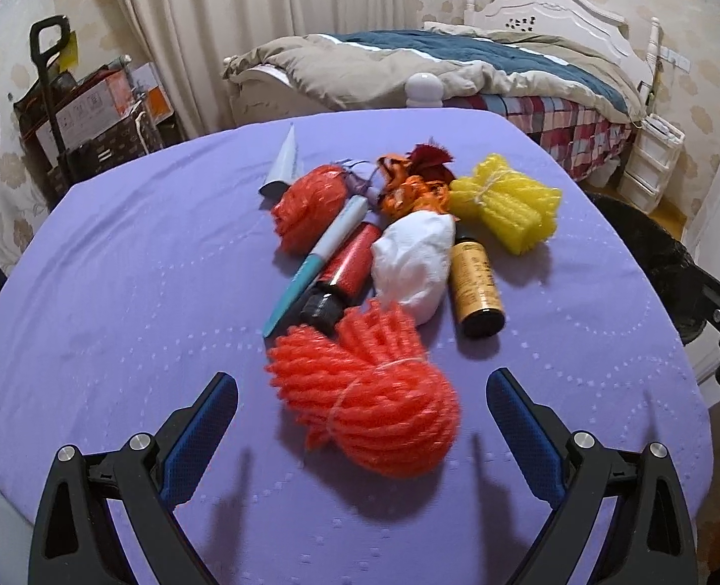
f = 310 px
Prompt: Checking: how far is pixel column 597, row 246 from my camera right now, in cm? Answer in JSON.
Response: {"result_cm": 18.5}

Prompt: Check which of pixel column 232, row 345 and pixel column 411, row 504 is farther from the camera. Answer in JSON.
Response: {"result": "pixel column 232, row 345"}

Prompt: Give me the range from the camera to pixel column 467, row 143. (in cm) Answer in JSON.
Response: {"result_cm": 29.8}

